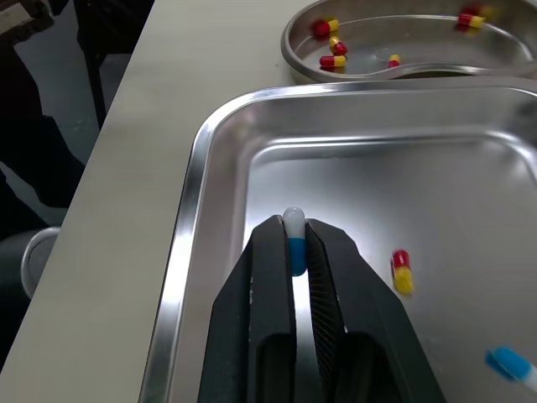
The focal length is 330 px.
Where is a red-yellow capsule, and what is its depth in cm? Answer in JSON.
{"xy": [327, 62], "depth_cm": 23.2}
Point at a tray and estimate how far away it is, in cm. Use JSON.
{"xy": [331, 155], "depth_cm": 20.2}
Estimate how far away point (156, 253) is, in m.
0.176
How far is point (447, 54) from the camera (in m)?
0.252
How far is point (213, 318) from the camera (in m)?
0.065
